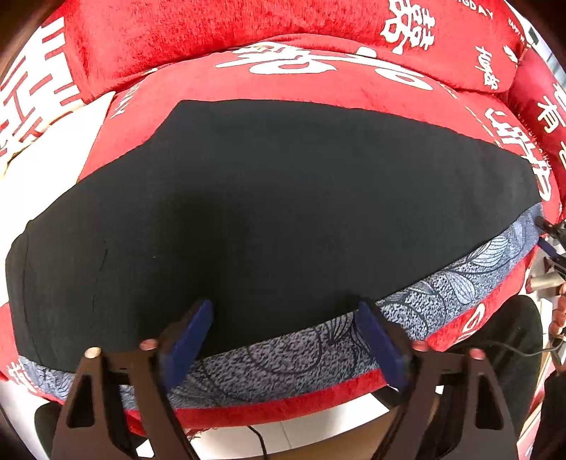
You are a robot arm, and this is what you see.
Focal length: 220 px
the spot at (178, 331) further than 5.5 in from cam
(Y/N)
N
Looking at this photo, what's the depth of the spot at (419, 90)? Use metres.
0.237 m
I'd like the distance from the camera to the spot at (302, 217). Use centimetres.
12.0 cm
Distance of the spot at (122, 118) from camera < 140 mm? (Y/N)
N
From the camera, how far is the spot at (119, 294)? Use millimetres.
98 mm
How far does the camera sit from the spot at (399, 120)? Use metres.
0.156 m
